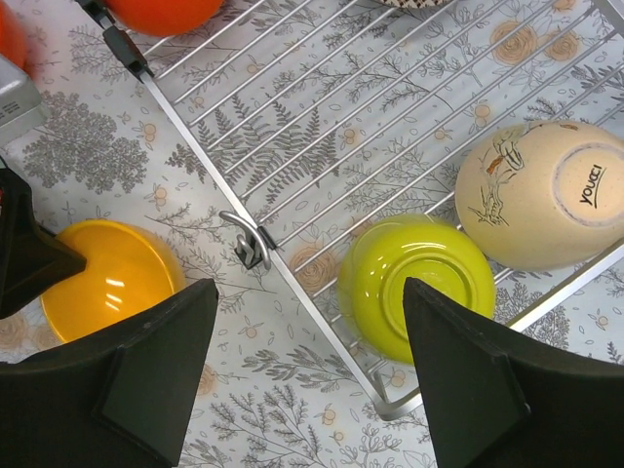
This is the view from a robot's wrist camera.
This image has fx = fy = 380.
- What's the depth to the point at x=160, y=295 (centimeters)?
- 31.7 centimeters
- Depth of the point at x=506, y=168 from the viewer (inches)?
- 9.5 inches
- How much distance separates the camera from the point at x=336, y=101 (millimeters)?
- 338 millimeters
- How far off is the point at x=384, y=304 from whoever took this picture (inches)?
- 9.3 inches
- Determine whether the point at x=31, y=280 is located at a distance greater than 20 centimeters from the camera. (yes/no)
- yes
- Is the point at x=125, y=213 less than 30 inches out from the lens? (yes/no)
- yes
